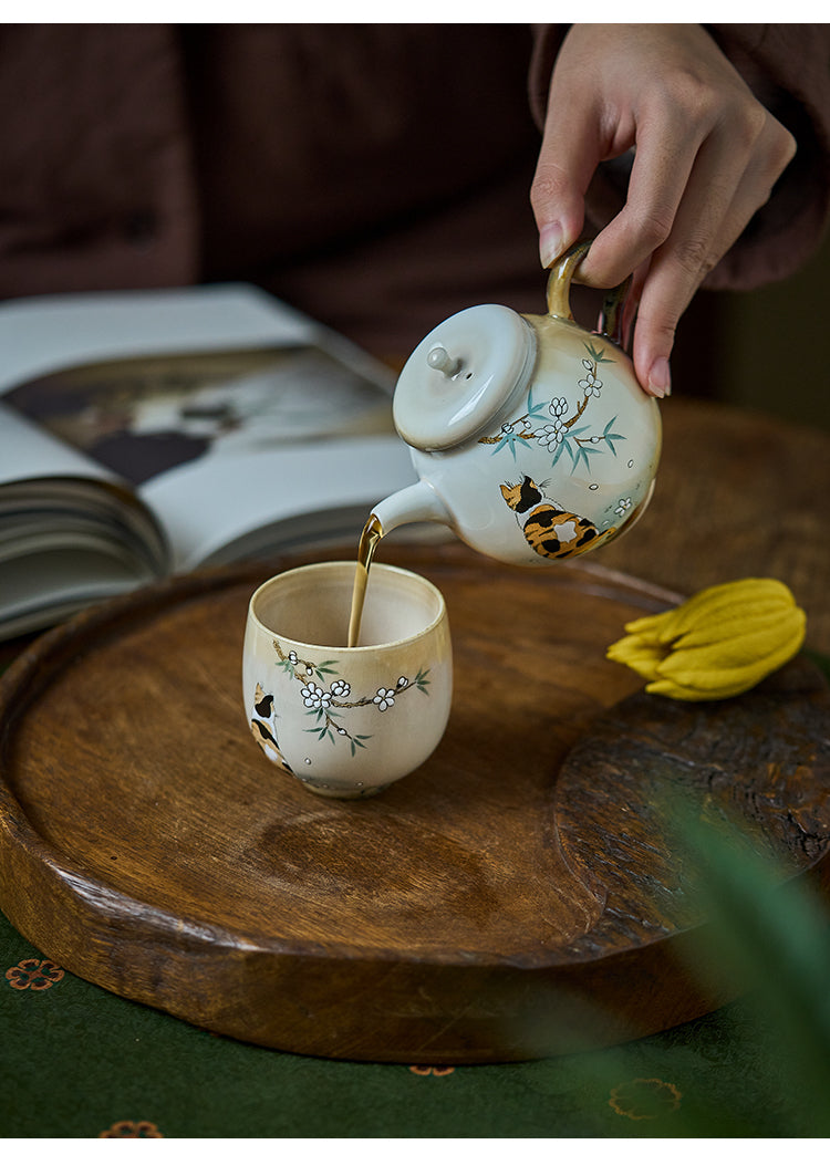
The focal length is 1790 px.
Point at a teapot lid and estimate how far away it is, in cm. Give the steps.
Location: (463, 376)
Opposite edges: (404, 439), (520, 316)
Apparent span = sqrt((520 - 404)^2 + (439 - 316)^2) = 169 px
Real span: about 5.0 cm
Distance from the camera = focal length * real span / apparent span = 1790 * 5.0 / 169 = 53.0 cm
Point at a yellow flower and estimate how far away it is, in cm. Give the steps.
Location: (715, 640)
Opposite edges: (613, 661), (802, 614)
Apparent span = sqrt((802 - 613)^2 + (661 - 614)^2) = 195 px
Real span: about 6.7 cm
Distance from the camera = focal length * real span / apparent span = 1790 * 6.7 / 195 = 61.5 cm
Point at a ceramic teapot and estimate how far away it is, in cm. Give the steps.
Location: (525, 429)
Opposite edges: (481, 552), (588, 245)
Apparent span = sqrt((588 - 481)^2 + (552 - 245)^2) = 325 px
Real span: about 9.8 cm
Distance from the camera = focal length * real span / apparent span = 1790 * 9.8 / 325 = 54.0 cm
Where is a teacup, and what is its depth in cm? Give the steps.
Location: (342, 682)
Opposite edges: (338, 561), (356, 797)
Apparent span = sqrt((356 - 338)^2 + (797 - 561)^2) = 237 px
Real span: about 7.2 cm
Distance from the camera = focal length * real span / apparent span = 1790 * 7.2 / 237 = 54.4 cm
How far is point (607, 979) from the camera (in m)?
0.489
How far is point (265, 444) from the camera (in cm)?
76.0
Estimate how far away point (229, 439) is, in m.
0.762
